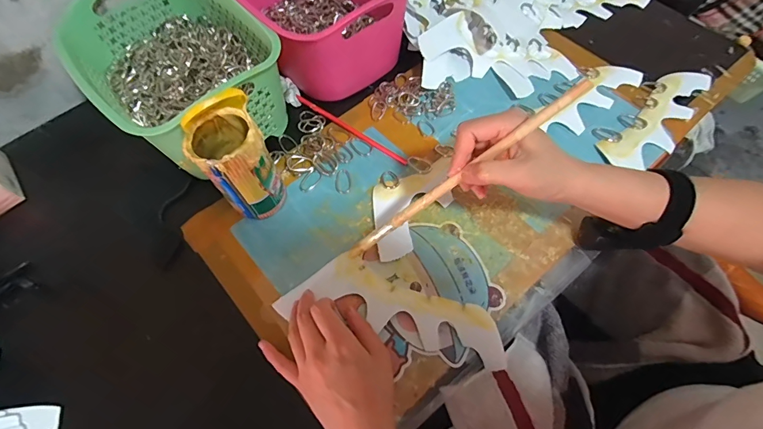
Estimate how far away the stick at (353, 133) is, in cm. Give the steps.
Edge pixels: (296, 96), (407, 164)
Physical size across the view ≈ 17.0 cm
Size in the image = sqrt((407 - 296)^2 + (164 - 96)^2) = 130 px
Focal length ≈ 390 px
Distance from the camera = focal length * physical size / size in the image = 390 * 17.0 / 130 = 51.0 cm
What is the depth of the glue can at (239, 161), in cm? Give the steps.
Edge pixels: (212, 96), (263, 219)
Physical size across the view ≈ 14.0 cm
Size in the image = sqrt((263 - 212)^2 + (219 - 96)^2) = 133 px
Distance from the camera = focal length * physical size / size in the image = 390 * 14.0 / 133 = 41.1 cm
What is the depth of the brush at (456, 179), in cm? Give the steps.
Edge pixels: (350, 255), (590, 82)
Physical size across the view ≈ 26.9 cm
Size in the image = sqrt((590 - 350)^2 + (255 - 82)^2) = 296 px
Distance from the camera = focal length * physical size / size in the image = 390 * 26.9 / 296 = 35.4 cm
